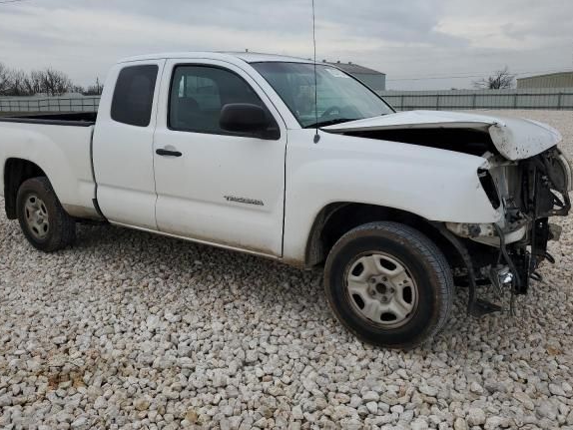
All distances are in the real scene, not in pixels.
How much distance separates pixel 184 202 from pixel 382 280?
1640 millimetres

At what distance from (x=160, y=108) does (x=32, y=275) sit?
6.41ft

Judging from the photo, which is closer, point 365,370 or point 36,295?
point 365,370

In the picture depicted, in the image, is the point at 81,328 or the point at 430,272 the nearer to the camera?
the point at 430,272

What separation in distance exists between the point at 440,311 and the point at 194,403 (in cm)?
148

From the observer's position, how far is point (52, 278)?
4.51 meters

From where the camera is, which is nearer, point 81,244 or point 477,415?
point 477,415

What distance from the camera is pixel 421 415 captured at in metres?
2.72

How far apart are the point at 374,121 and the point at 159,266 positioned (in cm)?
241

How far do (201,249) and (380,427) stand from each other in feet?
9.39

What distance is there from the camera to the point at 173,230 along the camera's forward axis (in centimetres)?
410

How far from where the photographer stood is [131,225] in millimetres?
4399

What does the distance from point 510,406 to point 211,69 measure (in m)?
2.98

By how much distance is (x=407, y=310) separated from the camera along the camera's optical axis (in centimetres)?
314

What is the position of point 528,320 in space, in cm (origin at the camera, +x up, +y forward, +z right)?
(-74, 368, 170)

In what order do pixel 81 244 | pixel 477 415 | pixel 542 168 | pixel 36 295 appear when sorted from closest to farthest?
pixel 477 415 < pixel 542 168 < pixel 36 295 < pixel 81 244

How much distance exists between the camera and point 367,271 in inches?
127

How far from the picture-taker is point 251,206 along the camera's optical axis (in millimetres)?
3599

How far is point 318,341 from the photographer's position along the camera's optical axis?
135 inches

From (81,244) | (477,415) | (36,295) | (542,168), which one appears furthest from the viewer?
(81,244)

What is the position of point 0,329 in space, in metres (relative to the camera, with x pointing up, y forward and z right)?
(-0.80, 3.60, -2.00)

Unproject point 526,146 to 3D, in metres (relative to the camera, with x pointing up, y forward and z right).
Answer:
(0.41, 3.09, 1.42)

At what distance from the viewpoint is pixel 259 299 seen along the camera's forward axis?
4043 millimetres
